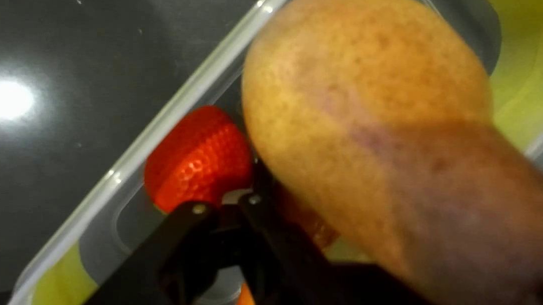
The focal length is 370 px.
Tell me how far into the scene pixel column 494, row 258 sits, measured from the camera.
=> Depth: 8.1 centimeters.
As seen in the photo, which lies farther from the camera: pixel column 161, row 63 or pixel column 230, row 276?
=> Pixel column 230, row 276 sits farther back.
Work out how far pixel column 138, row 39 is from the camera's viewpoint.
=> The depth is 17.0 centimeters.
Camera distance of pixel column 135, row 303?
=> Somewhere near 8.0 centimeters.
